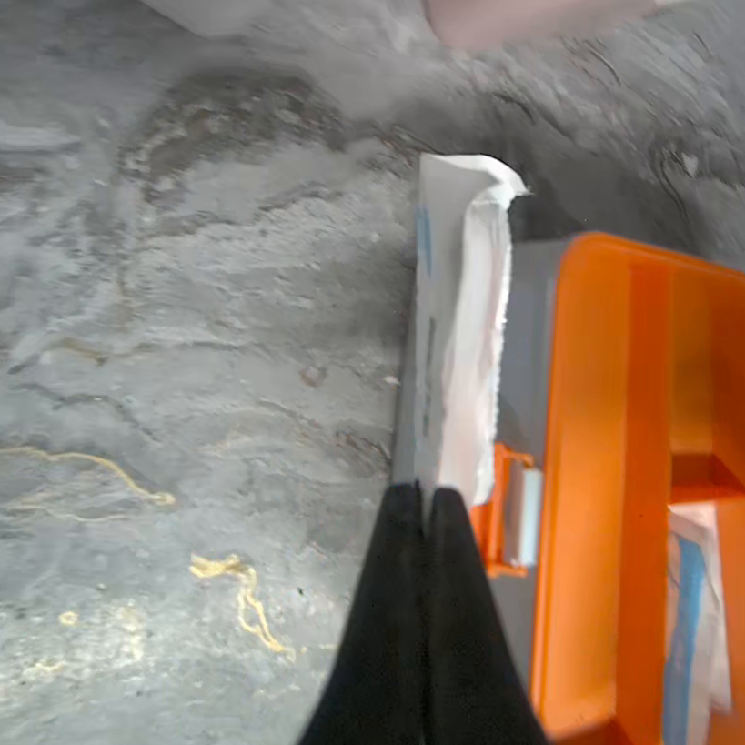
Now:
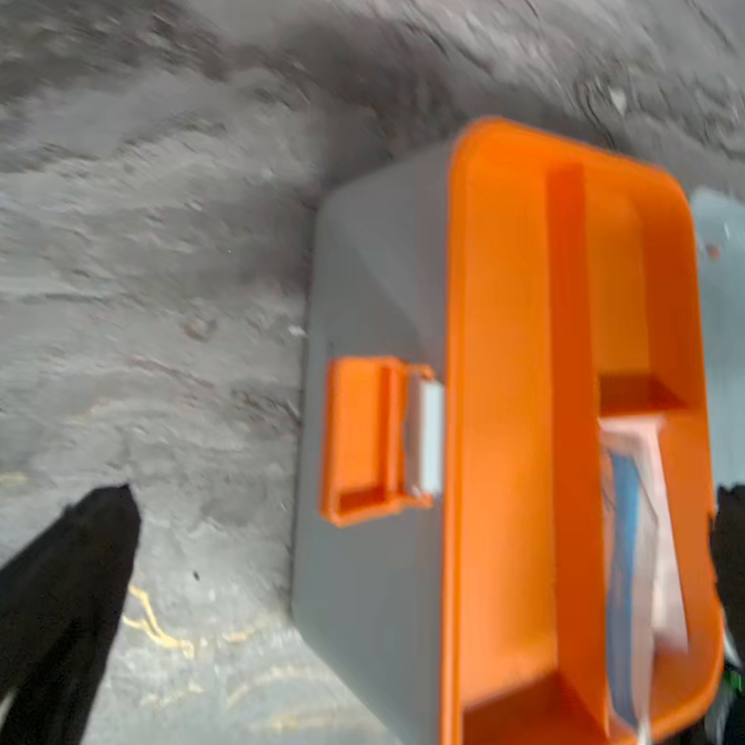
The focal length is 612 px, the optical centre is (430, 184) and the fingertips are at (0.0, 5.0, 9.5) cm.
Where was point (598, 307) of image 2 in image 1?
[671, 395]
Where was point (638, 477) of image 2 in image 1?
[702, 562]
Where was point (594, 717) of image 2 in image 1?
out of view
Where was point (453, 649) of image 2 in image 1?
[539, 695]
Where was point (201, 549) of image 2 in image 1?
[305, 569]
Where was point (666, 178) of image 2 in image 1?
[742, 277]
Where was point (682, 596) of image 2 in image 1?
[730, 665]
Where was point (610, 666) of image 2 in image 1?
[666, 726]
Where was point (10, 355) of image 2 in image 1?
[166, 393]
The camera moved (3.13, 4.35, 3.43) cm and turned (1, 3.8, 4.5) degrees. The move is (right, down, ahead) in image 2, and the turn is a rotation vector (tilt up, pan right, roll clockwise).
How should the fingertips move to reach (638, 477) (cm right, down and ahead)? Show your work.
Match in image 1: (702, 562)
Lens distortion: small, but non-square pixels can throw off triangulation
Depth by eye ≈ 27.1 cm
Right of the camera ≈ 9.2 cm
Down from the camera ≈ 12.2 cm
Offset = (right, down, depth) - fingertips = (9.2, 12.2, 27.1) - (0.0, 5.0, 9.5) = (9.2, 7.2, 17.6) cm
Is that point where the fingertips would close? no
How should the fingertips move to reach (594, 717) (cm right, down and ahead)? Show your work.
Match in image 1: out of view, so can't triangulate
Depth by eye ≈ 23.5 cm
Right of the camera ≈ 6.3 cm
Down from the camera ≈ 19.3 cm
Offset = (right, down, depth) - fingertips = (6.3, 19.3, 23.5) - (0.0, 5.0, 9.5) = (6.3, 14.3, 14.0) cm
Is that point where the fingertips would close? no
